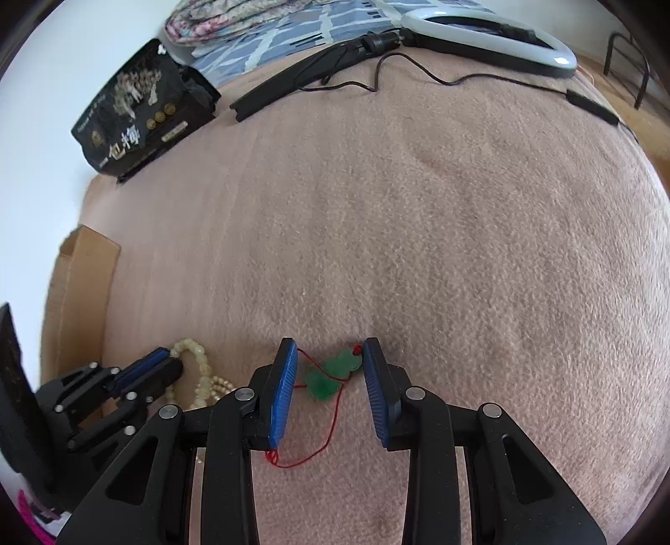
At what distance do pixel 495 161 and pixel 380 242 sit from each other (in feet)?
0.312

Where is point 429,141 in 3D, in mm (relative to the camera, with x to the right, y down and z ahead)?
(66, -91, 145)

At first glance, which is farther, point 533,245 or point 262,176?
point 262,176

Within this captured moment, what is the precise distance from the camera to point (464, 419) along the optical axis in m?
0.067

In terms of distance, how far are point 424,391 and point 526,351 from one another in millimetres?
62

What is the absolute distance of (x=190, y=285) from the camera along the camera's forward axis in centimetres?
16.9

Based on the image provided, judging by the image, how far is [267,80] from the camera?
0.213 m

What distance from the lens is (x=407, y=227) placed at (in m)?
0.130

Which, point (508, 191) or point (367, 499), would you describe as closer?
point (367, 499)

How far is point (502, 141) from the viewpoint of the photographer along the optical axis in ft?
0.418

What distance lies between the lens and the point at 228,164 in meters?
0.203

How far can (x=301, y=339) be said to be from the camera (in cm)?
12.9

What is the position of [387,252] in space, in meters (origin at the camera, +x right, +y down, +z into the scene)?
(0.030, -0.014, 0.129)

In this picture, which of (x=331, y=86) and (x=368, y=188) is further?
(x=331, y=86)

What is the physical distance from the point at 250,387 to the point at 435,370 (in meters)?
0.079

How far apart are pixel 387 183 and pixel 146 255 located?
0.225m

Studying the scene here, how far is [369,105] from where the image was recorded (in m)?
0.175

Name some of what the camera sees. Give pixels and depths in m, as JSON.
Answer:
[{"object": "green gourd pendant", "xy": [332, 372], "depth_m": 0.116}]
